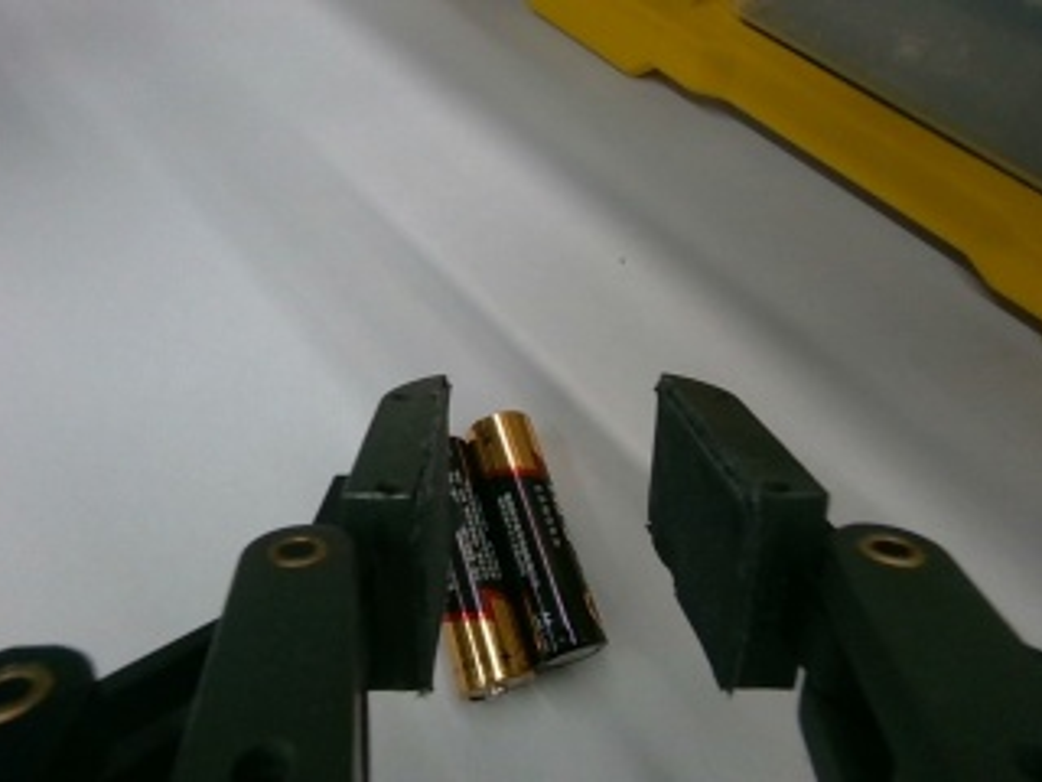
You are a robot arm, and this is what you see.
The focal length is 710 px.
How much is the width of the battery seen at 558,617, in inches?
About 0.5 inches.
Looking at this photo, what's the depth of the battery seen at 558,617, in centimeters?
About 12.4 centimeters.
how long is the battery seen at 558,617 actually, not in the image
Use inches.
About 1.9 inches.
